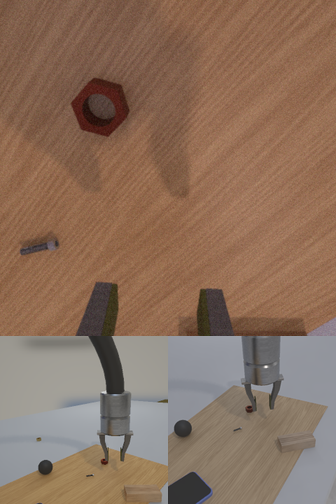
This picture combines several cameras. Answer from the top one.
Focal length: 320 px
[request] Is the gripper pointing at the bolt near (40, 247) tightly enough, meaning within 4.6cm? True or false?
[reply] False.
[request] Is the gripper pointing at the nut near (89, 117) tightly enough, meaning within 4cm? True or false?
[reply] False.
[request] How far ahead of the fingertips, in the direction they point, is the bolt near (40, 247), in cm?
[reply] Approximately 3.9cm.
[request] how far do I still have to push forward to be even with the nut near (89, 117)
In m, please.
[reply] Approximately 0.040m.
